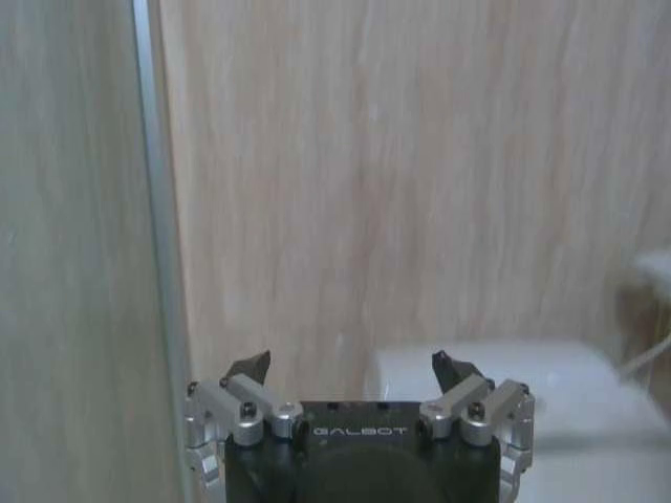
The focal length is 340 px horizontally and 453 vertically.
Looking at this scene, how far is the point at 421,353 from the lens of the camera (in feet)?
2.162

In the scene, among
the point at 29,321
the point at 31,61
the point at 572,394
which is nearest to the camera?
the point at 572,394

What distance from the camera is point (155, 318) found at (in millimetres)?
684

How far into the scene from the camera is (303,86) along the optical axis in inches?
25.77

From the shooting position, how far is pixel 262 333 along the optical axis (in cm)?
73.1

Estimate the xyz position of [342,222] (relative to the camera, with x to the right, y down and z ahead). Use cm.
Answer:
(0.5, -5.2, 69.7)

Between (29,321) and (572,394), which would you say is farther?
(29,321)

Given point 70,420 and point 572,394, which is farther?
point 70,420

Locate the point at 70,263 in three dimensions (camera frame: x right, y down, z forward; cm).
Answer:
(-52.0, 0.9, 65.4)

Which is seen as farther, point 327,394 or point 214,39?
point 327,394

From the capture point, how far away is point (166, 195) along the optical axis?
67.1 centimetres

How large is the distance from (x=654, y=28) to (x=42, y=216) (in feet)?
3.992

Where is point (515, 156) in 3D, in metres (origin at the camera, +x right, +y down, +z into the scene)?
(0.359, -0.154, 0.694)

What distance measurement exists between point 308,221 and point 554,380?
48.6 centimetres

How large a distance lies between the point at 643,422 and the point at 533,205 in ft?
1.134

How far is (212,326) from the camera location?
0.728 meters

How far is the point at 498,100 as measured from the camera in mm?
673

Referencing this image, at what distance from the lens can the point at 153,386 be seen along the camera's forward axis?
697 mm

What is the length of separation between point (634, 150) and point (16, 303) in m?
1.280

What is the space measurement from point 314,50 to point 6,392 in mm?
820

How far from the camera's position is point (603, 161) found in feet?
2.325

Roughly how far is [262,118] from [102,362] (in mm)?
487

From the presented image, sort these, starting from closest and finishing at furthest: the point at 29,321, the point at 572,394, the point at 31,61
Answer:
the point at 572,394 < the point at 31,61 < the point at 29,321
